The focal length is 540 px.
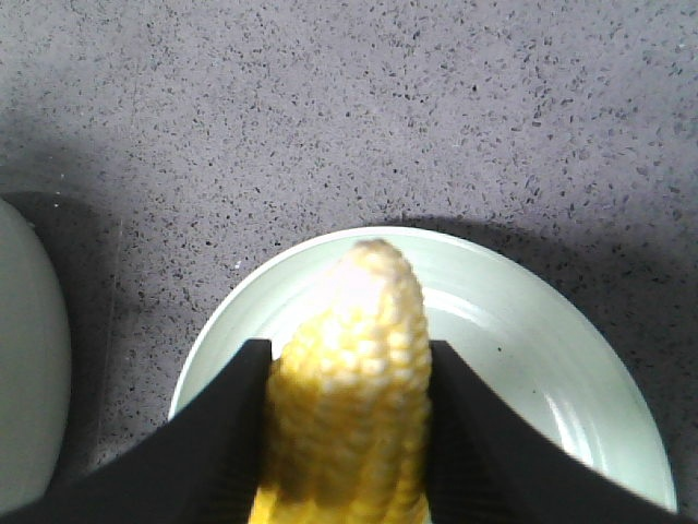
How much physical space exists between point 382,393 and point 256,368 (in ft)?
0.08

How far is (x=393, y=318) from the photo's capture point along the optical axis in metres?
0.10

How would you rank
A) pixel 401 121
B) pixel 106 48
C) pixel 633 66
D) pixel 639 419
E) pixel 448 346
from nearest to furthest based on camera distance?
pixel 448 346 → pixel 639 419 → pixel 633 66 → pixel 401 121 → pixel 106 48

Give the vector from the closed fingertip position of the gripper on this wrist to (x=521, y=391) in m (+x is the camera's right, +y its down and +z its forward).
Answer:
(0.065, 0.026, 0.085)

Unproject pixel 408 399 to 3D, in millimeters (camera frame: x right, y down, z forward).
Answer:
(11, 28, 100)

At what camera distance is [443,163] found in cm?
23.7

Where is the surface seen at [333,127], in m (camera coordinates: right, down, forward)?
(-0.008, -0.057, 0.262)

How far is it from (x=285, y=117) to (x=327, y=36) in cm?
4.5

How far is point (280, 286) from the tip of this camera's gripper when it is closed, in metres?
0.12

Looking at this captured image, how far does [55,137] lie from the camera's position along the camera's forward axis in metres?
0.34

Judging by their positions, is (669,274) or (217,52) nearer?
(669,274)

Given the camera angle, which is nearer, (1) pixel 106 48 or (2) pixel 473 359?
(2) pixel 473 359

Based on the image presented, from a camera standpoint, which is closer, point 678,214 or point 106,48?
point 678,214

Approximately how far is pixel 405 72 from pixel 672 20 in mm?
109

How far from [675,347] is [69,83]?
1.153ft

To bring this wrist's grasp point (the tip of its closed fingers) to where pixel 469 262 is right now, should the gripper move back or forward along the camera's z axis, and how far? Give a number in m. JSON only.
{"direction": "forward", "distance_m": 0.081}

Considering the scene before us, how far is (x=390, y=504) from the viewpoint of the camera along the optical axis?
0.334 ft

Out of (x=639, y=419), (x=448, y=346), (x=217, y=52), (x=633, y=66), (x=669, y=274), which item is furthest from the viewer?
(x=217, y=52)

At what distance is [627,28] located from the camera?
8.66 inches

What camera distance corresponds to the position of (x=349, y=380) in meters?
0.09

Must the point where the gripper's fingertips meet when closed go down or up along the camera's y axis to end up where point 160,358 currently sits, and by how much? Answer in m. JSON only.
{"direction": "down", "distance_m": 0.029}

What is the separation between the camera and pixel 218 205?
0.923 ft

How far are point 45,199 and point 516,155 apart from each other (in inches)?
10.87

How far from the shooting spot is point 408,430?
0.333ft

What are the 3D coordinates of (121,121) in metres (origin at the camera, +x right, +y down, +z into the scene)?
(-0.133, -0.072, 0.317)

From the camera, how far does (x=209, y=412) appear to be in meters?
0.09

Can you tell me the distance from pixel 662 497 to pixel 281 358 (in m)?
0.14
